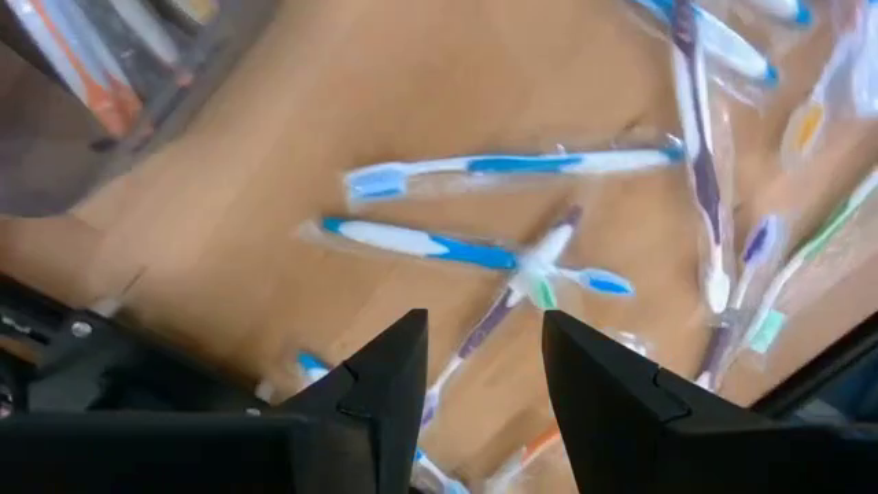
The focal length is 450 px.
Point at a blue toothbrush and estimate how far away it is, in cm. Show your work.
Position in the image: (376, 183)
Opposite edges: (346, 186), (680, 146)
Size in the image = sqrt((680 - 346)^2 + (186 - 146)^2) = 336 px
True size ≈ 17.8 cm
Depth = focal length * true size / size in the image = 450 * 17.8 / 336 = 23.8 cm
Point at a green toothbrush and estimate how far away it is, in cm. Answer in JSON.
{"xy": [770, 320], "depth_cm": 28.4}
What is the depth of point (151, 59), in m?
0.204
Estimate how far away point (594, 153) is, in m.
0.237
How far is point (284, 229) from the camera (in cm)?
24.9
